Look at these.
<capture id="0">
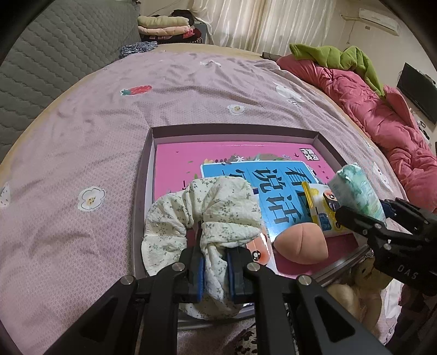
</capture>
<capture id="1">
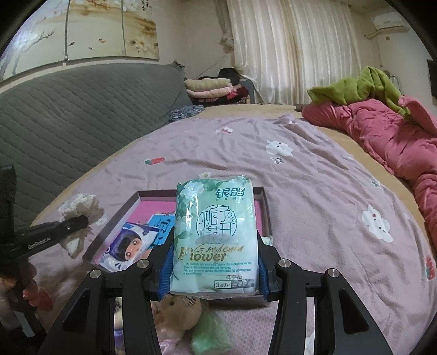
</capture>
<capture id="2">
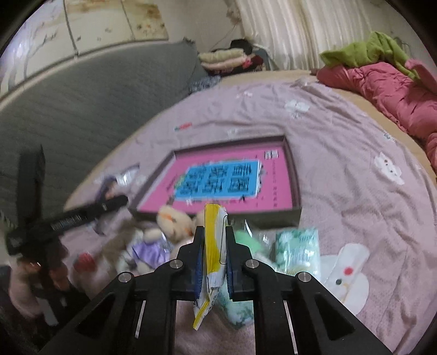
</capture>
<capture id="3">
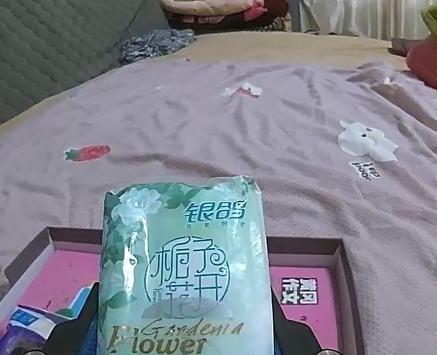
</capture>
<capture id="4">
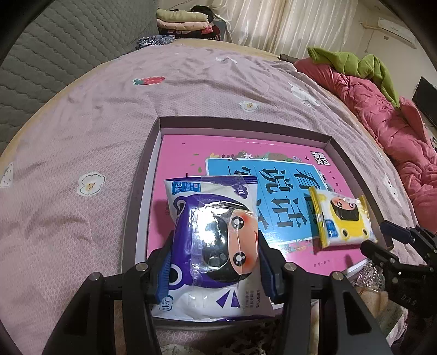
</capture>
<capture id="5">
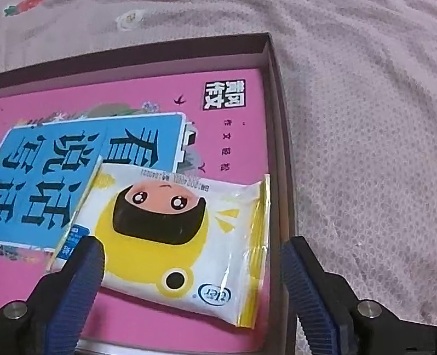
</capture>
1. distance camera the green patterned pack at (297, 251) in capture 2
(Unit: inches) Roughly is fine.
6 inches.
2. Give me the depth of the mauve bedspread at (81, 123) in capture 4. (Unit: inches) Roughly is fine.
8 inches.
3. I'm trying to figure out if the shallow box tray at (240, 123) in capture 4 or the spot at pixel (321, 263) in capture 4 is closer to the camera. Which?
The spot at pixel (321, 263) in capture 4.
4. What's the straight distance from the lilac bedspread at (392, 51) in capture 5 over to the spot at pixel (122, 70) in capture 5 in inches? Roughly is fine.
9 inches.
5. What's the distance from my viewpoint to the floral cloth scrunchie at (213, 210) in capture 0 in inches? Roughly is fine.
4 inches.
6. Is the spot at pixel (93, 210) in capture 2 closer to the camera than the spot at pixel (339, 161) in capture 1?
Yes.
